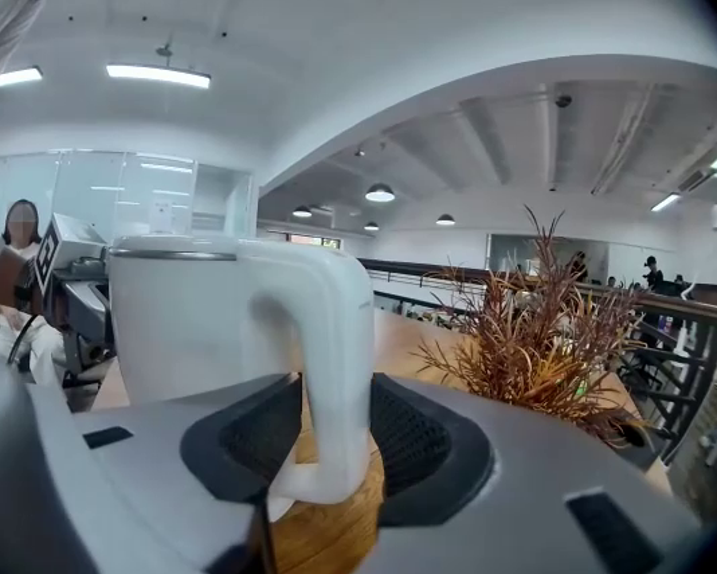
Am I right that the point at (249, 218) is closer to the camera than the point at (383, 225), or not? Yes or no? Yes
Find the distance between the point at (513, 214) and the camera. 5.16m
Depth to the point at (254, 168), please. 2.84m
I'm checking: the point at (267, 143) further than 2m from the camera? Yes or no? Yes
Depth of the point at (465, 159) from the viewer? 4.19m
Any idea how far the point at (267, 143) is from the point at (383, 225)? 5.90m
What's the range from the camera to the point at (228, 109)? 2.24m
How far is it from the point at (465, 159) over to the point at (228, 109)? 5.11m
